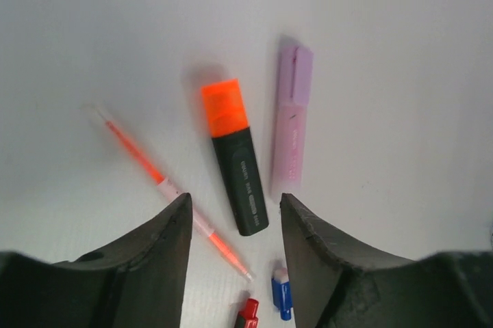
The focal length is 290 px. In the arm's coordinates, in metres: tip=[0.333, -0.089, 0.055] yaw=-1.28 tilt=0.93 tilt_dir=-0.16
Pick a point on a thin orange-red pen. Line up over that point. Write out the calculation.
Thin orange-red pen: at (96, 111)
Going straight down, the gripper lands at: (198, 187)
Error right in the image ≈ -0.059 m
Error up in the image ≈ 0.048 m
Image right, in the arm's axes = (cos(yaw), sin(yaw)) = (cos(-1.28), sin(-1.28)) = (0.287, -0.958)
Image up, in the arm's axes = (-sin(yaw), cos(yaw)) = (0.958, 0.287)
Move = error right * image right + error up * image up = -0.059 * (0.287, -0.958) + 0.048 * (0.958, 0.287) = (0.029, 0.070) m
Goal = tip + move = (0.333, -0.089) + (0.029, 0.070) = (0.362, -0.019) m
Distance to move = sqrt(0.029^2 + 0.070^2) = 0.076 m
Lined up already (within 0.02 m)? 0.076 >= 0.02, so no
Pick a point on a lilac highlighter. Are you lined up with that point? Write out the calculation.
Lilac highlighter: at (296, 57)
Going straight down, the gripper lands at: (198, 187)
Error right in the image ≈ 0.071 m
Error up in the image ≈ 0.090 m
Image right, in the arm's axes = (cos(yaw), sin(yaw)) = (cos(-1.28), sin(-1.28)) = (0.287, -0.958)
Image up, in the arm's axes = (-sin(yaw), cos(yaw)) = (0.958, 0.287)
Move = error right * image right + error up * image up = 0.071 * (0.287, -0.958) + 0.090 * (0.958, 0.287) = (0.107, -0.042) m
Goal = tip + move = (0.333, -0.089) + (0.107, -0.042) = (0.440, -0.131) m
Distance to move = sqrt(0.107^2 + (-0.042)^2) = 0.115 m
Lined up (within 0.02 m)? 0.115 >= 0.02, so no
